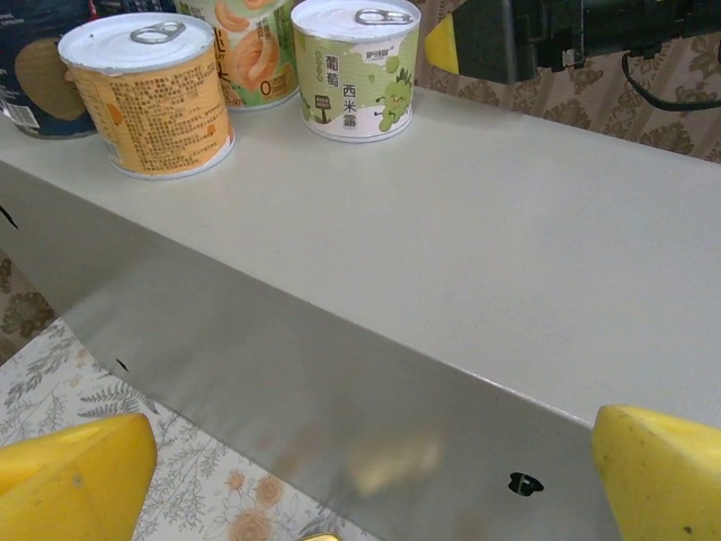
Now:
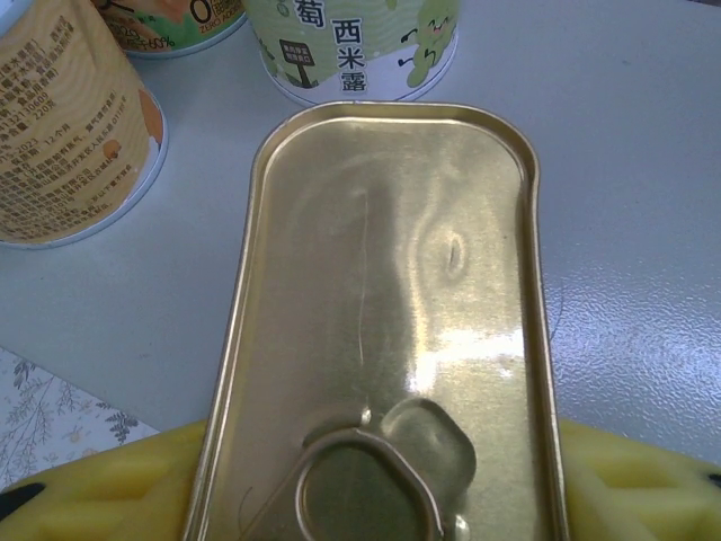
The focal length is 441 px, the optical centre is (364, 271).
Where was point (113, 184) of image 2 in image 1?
[205, 149]
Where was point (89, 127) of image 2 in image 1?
[206, 113]
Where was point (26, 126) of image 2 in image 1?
[183, 101]
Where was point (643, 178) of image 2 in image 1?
[495, 180]
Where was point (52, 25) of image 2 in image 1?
[208, 63]
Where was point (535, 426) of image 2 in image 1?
on the gripper
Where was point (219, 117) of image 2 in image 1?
[265, 137]
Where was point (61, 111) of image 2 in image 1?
[199, 99]
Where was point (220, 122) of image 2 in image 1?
[266, 139]
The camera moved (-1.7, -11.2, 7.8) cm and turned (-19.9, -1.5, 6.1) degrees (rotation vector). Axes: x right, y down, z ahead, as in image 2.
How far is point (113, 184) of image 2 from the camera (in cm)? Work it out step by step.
Match in image 1: (205, 149)
Lens distortion: small
Corrected for the turn = (205, 149) rotated by (19.9, 1.5, -6.1) degrees = (169, -17)
Shift in y = -17 - 184 = -201 px
Pixels from centre = -17 - 271 = -288 px
Depth = (focal length × move down - pixels from centre × move ahead) / shift = (441 × (-11.2) - (-288) × 7.8) / (-201) = (-4939.2 - (-2246.4)) / (-201) = -2692.8 / (-201) = 13.4 cm
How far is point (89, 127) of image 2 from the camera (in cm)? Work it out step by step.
Match in image 1: (206, 113)
Lens distortion: small
Corrected for the turn = (206, 113) rotated by (19.9, 1.5, -6.1) degrees = (159, -67)
Shift in y = -67 - 127 = -194 px
Pixels from centre = -67 - 271 = -338 px
Depth = (focal length × move down - pixels from centre × move ahead) / shift = (441 × (-11.2) - (-338) × 7.8) / (-194) = (-4939.2 - (-2636.4)) / (-194) = -2302.8 / (-194) = 11.9 cm
